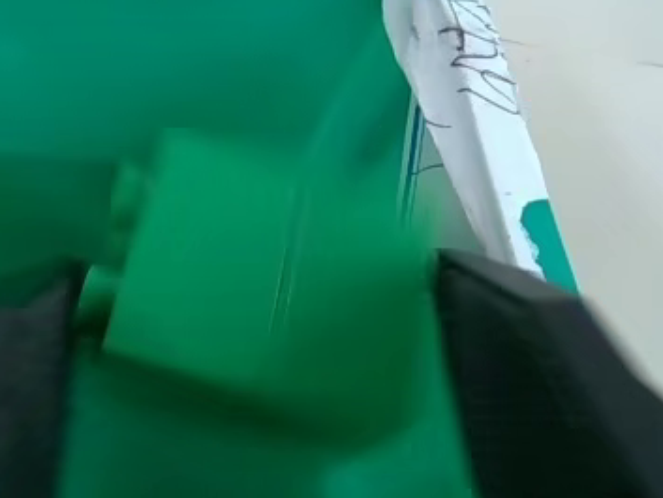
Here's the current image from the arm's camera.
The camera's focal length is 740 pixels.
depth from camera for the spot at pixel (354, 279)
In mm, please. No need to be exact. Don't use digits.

One hundred seven millimetres

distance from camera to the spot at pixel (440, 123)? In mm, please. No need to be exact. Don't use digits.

One hundred twenty millimetres

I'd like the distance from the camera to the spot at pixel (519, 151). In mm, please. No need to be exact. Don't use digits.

One hundred fourteen millimetres

